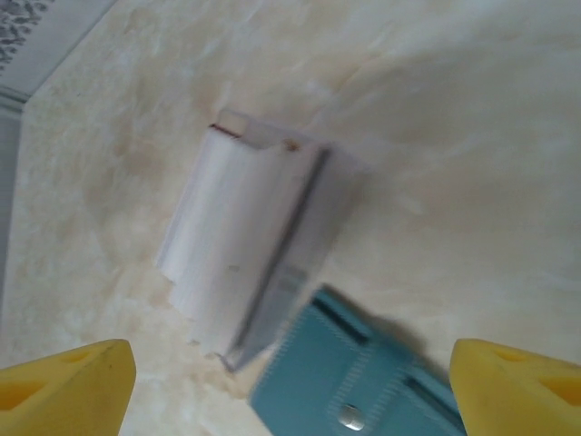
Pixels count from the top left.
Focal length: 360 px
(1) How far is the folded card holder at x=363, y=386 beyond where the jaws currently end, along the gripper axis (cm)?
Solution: 4.4 centimeters.
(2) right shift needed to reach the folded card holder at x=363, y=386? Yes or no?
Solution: Yes.
